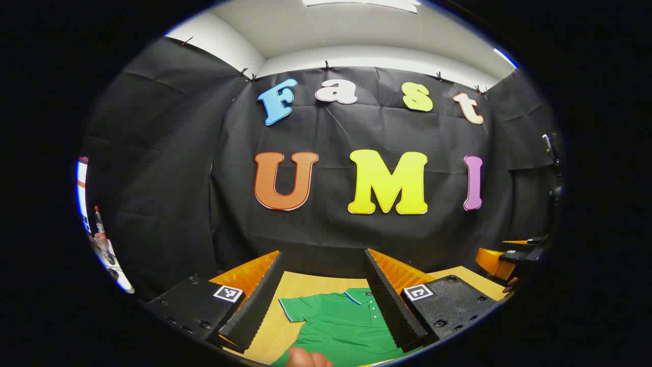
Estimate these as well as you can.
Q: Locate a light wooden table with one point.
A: (316,283)
